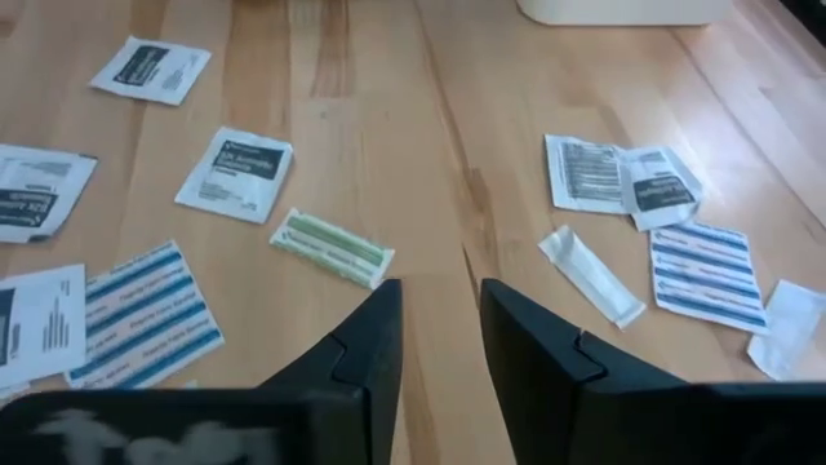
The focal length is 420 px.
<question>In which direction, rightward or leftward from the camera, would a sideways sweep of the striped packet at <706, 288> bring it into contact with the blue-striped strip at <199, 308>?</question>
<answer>Leftward</answer>
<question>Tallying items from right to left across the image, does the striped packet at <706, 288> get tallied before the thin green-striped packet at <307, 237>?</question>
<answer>Yes</answer>
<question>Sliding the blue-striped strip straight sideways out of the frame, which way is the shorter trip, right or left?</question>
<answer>Left</answer>
